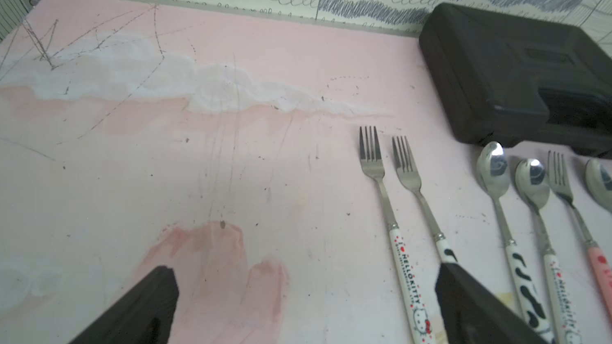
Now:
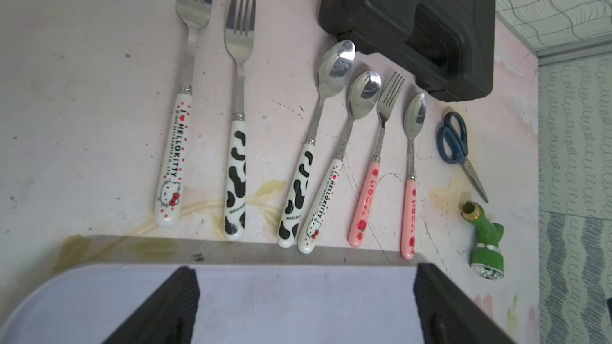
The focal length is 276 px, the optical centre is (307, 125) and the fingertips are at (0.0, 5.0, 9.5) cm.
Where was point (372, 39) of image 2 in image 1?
[513, 132]
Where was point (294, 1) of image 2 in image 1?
[432, 132]
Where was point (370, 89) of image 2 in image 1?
[536, 174]
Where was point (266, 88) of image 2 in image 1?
[445, 206]
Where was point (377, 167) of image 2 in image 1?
[599, 252]
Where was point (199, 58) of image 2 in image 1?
[390, 199]
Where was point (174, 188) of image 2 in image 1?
[423, 315]
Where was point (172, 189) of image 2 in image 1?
[422, 316]
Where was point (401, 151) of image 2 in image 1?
out of view
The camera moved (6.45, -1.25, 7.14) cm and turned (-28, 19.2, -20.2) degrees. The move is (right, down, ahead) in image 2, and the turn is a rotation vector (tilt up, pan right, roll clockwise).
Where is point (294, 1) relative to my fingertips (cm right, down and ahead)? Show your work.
Same point in image 1: (432, 132)
Lens distortion: small
Corrected for the turn = (432, 132) rotated by (28, -19.2, 20.2) degrees = (352, 23)
Shift in x = 352 - 294 = 58 px
Pixels from centre = 352 - 307 = 45 px
Depth = (focal length * move right - pixels from centre * move ahead) / shift = (276 * 6.45 - 45 * 7.14) / 58 = (1780.2 - 321.3) / 58 = 1458.9 / 58 = 25.2 cm
Right of the camera ~ -1.1 cm
Down from the camera ~ -10.6 cm
From the fingertips = (right, down, depth) - fingertips = (-1.1, -10.6, 25.2) - (0.0, 5.0, 9.5) = (-1.1, -15.6, 15.7) cm
Between the fingers? no
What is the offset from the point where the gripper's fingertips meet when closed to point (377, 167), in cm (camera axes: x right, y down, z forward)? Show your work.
Same point in image 1: (599, 252)
Lens distortion: small, but non-square pixels can throw off triangulation
Depth by eye ~ 28.7 cm
Right of the camera ~ 7.3 cm
Down from the camera ~ 4.0 cm
From the fingertips = (right, down, depth) - fingertips = (7.3, 4.0, 28.7) - (0.0, 5.0, 9.5) = (7.3, -1.0, 19.2) cm
Between the fingers? no
